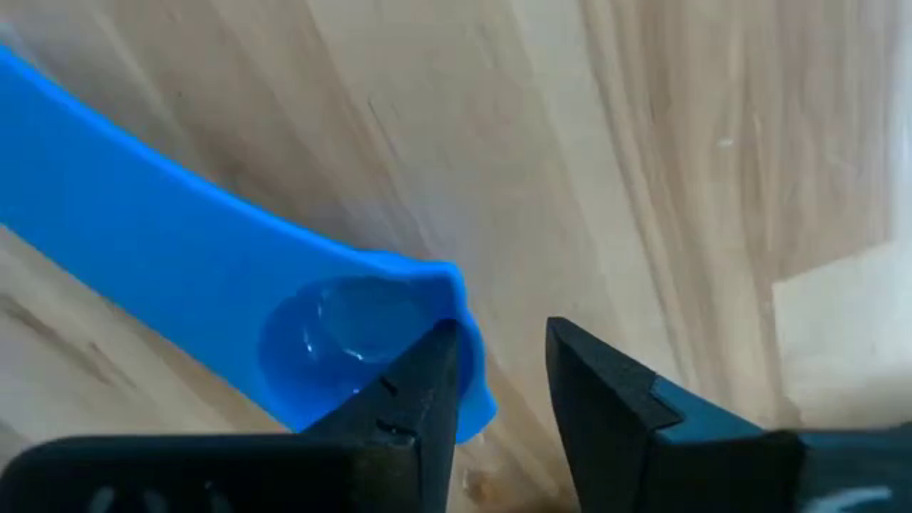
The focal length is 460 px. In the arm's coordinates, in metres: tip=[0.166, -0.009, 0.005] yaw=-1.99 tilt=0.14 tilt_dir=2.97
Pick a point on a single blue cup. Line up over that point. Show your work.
Single blue cup: at (215, 271)
Where the gripper would land: (501, 289)
Offset right in the image ≈ -0.064 m
Offset up in the image ≈ 0.020 m
Image right, in the arm's axes = (cos(yaw), sin(yaw)) = (cos(-1.99), sin(-1.99)) = (-0.407, -0.913)
Image up, in the arm's axes = (-sin(yaw), cos(yaw)) = (0.913, -0.407)
Move = offset right · image right + offset up · image up = -0.064 · (-0.407, -0.913) + 0.020 · (0.913, -0.407) = (0.044, 0.050) m
Goal = tip + move = (0.166, -0.009) + (0.044, 0.050) = (0.210, 0.041) m
Distance to move = √(0.044² + 0.050²) = 0.067 m
Lined up before the move (within 0.02 m)? 0.067 ≥ 0.02, so no
